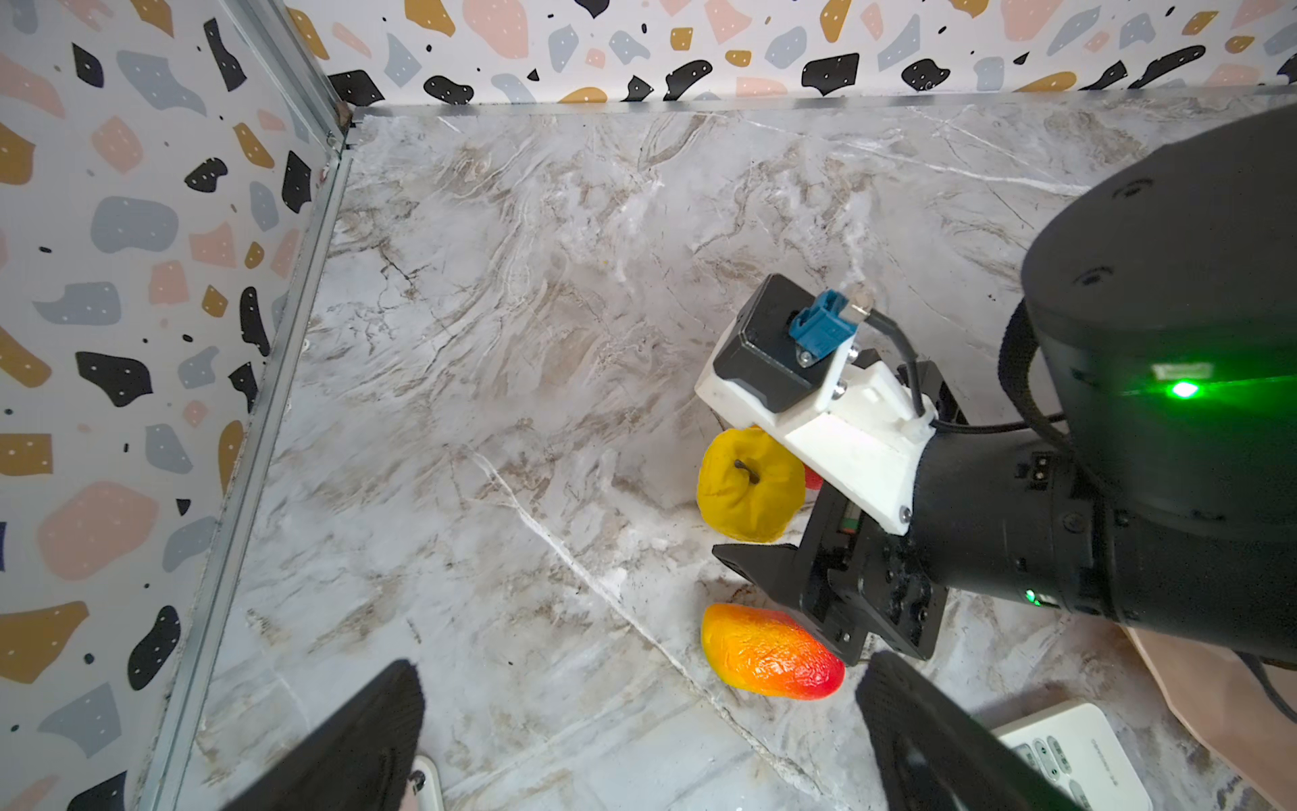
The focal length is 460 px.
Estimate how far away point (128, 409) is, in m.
0.309
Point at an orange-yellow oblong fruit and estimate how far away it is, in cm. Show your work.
Location: (763, 654)
Edges: (702, 643), (843, 664)
Size in pixels = √((843 − 702)² + (664 − 643)²) = 143 px
Actual size ≈ 7.9 cm
Depth = focal length × actual size ÷ size in pixels = 460 × 7.9 ÷ 143 = 25.4 cm
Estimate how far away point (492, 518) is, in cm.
32.0
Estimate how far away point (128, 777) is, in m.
0.301
